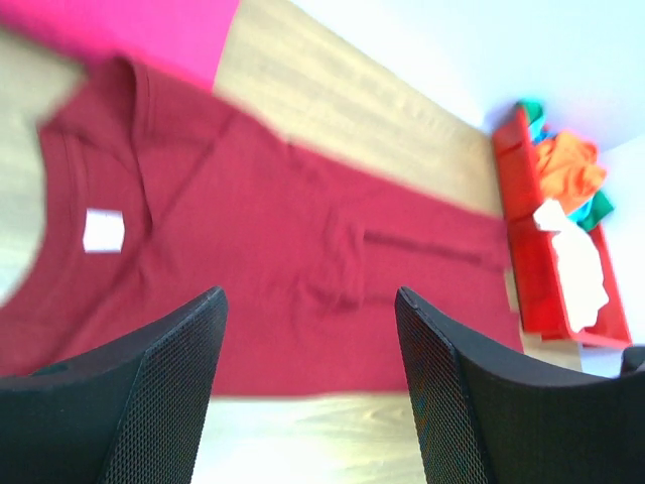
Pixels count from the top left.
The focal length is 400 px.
(1) Which lies at the greater depth: pixel (x=601, y=303) or pixel (x=536, y=463)?
Solution: pixel (x=601, y=303)
(2) Camera distance of pixel (x=550, y=374), in centimetres?
Solution: 6.9
(3) If I drew a straight line from pixel (x=550, y=374) to pixel (x=601, y=303), how long would it be, in centimetres?
Solution: 88.2
(4) Pixel (x=353, y=44) and pixel (x=352, y=217): distance, in centimetres?
Solution: 29.0
(5) I need the actual distance from pixel (x=536, y=463) to pixel (x=197, y=194), not the on-screen one. In centimetres, please.
Solution: 33.6
(6) Please report the distance between the lens and pixel (x=197, y=194). In centimetres, please.
Solution: 35.0
(7) does pixel (x=352, y=217) sit further than 20 centimetres away from the lens
Solution: Yes.
(8) Find the distance between pixel (x=414, y=91) and the camera. In centimetres, please.
Solution: 65.9
